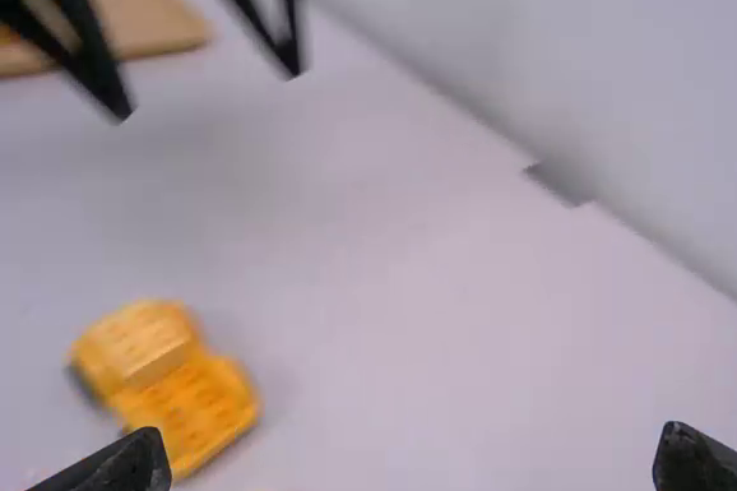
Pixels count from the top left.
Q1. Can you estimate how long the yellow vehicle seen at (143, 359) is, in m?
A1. 0.087 m

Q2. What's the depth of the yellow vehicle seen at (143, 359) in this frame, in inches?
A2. 9.4 in

